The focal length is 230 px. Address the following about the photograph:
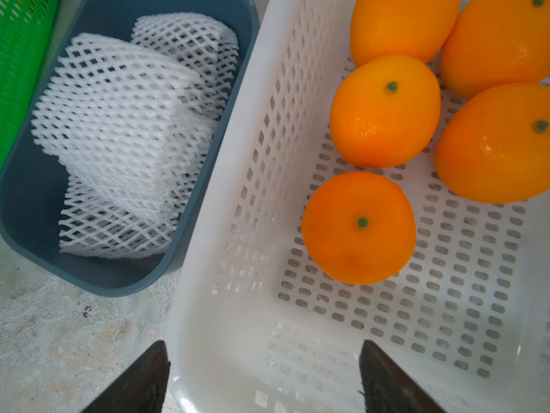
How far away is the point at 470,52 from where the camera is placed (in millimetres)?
182

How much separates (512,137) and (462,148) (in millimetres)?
23

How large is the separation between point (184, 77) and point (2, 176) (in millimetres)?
172

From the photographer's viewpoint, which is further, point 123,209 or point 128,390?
point 123,209

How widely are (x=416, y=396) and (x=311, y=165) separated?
0.173 metres

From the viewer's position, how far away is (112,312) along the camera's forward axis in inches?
8.48

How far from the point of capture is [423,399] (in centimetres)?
6.5

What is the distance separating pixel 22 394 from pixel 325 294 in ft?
1.034

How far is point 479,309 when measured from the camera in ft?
0.623

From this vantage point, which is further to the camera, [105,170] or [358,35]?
[358,35]

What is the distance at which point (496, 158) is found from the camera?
0.160 metres

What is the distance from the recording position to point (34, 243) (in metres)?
0.173

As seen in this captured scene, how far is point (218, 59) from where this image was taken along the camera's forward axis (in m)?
0.216

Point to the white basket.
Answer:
(219, 357)

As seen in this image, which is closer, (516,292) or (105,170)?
(105,170)

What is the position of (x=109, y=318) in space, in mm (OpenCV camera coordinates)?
(-165, 104, 215)

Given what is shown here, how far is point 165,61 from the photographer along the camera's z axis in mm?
152

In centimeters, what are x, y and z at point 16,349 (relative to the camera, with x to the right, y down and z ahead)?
(-26.9, 13.8, 21.5)
